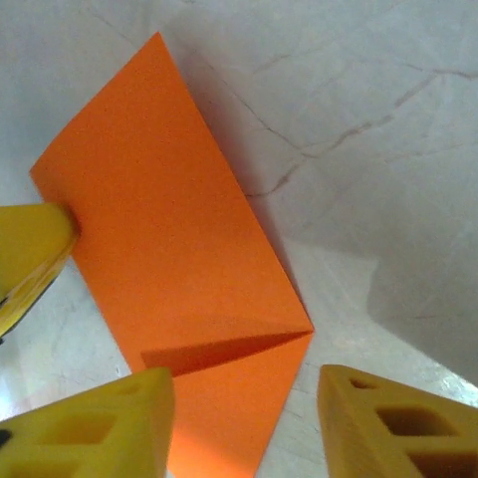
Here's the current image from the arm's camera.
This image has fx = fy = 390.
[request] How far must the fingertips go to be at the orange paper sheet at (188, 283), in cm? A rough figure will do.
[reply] 5 centimetres
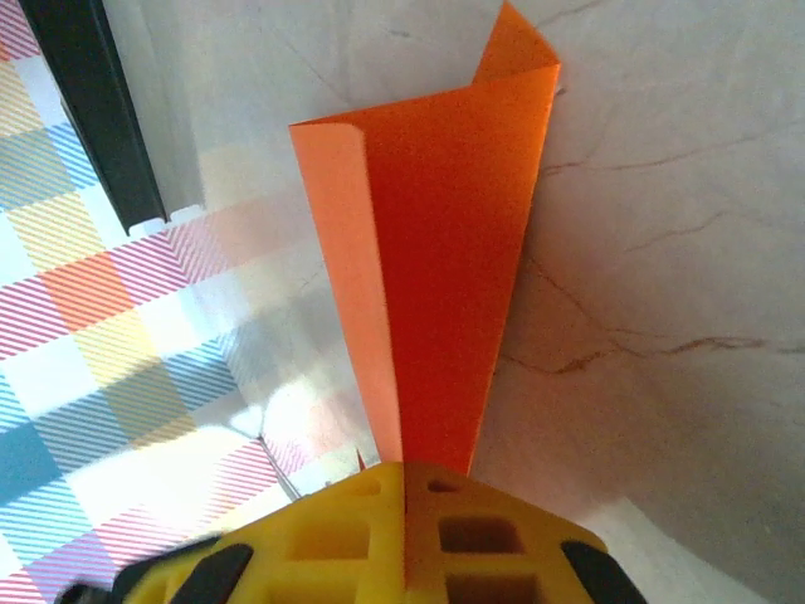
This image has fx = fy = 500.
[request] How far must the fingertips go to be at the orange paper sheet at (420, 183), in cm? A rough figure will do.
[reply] 6 centimetres
